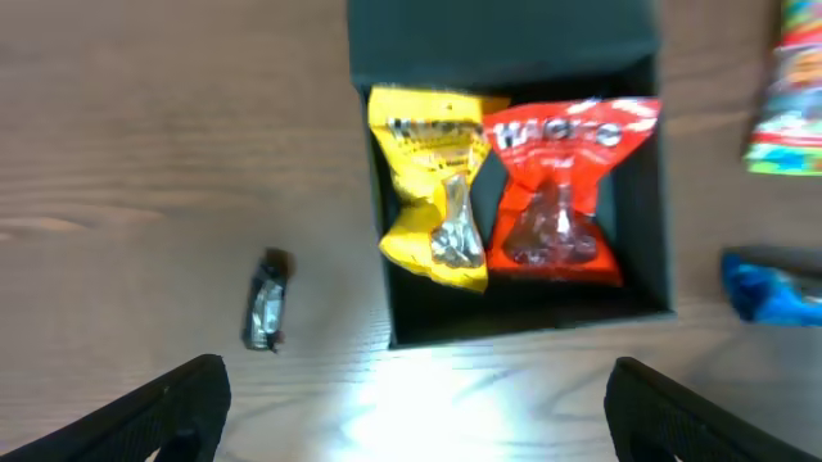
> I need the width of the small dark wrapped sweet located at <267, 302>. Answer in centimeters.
3.0 cm.
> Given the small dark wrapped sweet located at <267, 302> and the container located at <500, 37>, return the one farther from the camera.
The small dark wrapped sweet.
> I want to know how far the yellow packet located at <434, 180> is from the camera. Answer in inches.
11.4 in.
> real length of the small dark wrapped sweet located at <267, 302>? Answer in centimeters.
8.7 cm.
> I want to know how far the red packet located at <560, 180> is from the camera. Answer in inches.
11.5 in.
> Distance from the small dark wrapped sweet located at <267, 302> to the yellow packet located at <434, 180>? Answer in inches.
6.8 in.
